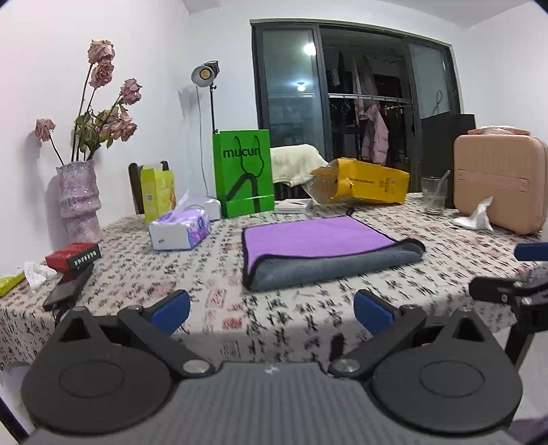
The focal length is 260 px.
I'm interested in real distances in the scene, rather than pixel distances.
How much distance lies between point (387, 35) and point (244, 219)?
2.825 metres

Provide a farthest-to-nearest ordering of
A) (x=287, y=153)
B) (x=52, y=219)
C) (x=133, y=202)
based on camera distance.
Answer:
1. (x=287, y=153)
2. (x=133, y=202)
3. (x=52, y=219)

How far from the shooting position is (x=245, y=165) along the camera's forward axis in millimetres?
791

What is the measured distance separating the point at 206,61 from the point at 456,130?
214.2cm

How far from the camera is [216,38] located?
1.920 metres

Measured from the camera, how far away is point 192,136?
195.9 cm

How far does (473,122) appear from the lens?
61.3 cm

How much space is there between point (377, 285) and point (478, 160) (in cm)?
50.4

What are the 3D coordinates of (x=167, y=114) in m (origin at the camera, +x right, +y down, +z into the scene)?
(-0.727, -0.749, 1.549)

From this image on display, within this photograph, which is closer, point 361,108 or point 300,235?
point 300,235

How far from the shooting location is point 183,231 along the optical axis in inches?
19.74

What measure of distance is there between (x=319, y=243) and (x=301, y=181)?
1.265 metres

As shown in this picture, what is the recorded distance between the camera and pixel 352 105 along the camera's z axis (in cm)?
323.5

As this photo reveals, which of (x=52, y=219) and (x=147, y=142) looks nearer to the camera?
(x=52, y=219)

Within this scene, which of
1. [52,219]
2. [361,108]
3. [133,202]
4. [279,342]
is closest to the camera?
[279,342]

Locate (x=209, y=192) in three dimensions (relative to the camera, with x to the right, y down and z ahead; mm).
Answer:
(-529, -246, 2065)

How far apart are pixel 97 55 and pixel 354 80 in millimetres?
3525

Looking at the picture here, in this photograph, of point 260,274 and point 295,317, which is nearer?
point 295,317

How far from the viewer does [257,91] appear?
2.164 m

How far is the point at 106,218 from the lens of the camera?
84.9 centimetres

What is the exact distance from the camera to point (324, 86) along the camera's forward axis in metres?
2.205

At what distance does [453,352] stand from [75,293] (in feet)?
1.476

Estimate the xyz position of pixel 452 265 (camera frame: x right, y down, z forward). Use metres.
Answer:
(0.291, 0.068, 0.340)
